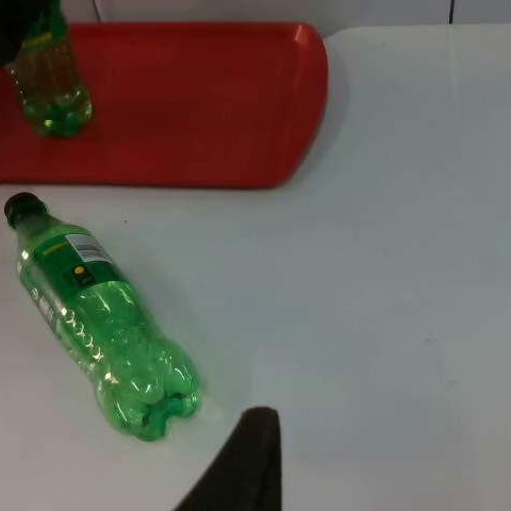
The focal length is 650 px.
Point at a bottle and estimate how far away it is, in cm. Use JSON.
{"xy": [142, 375], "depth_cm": 40.3}
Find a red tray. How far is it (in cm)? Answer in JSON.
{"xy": [203, 103], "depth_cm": 65.3}
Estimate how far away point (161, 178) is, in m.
0.584
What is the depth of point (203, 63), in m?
0.699
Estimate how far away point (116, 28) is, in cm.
73.3
